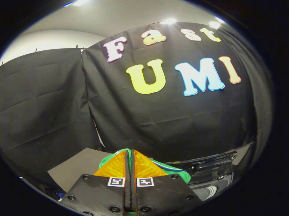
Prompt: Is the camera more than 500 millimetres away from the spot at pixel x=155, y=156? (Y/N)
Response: Y

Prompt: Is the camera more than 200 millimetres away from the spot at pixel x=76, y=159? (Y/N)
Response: Y

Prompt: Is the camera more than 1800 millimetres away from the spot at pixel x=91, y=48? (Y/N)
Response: N

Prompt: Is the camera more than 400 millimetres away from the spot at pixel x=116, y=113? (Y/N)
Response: Y

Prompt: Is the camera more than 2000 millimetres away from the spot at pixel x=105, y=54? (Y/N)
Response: N

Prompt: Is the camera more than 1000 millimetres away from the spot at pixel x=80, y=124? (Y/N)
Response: N

